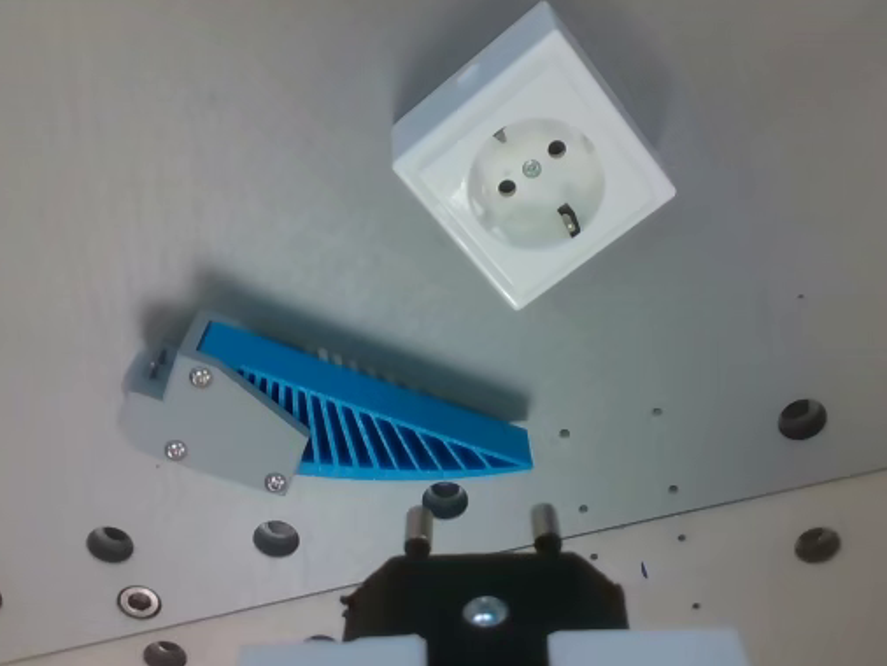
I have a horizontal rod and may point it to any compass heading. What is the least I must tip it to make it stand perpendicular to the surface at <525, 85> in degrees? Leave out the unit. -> 74
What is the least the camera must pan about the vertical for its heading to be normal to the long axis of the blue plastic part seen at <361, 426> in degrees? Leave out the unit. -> 23
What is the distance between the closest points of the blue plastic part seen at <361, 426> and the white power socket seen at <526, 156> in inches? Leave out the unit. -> 2.4
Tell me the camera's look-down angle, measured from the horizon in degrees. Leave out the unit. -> 65
